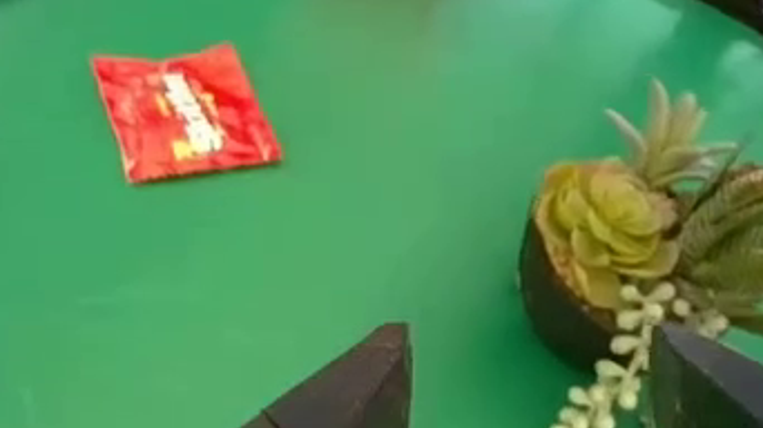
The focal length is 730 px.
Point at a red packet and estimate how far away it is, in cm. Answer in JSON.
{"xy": [192, 128], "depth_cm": 36.0}
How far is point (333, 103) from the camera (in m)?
0.411
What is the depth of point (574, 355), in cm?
31.9
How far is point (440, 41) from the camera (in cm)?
48.1
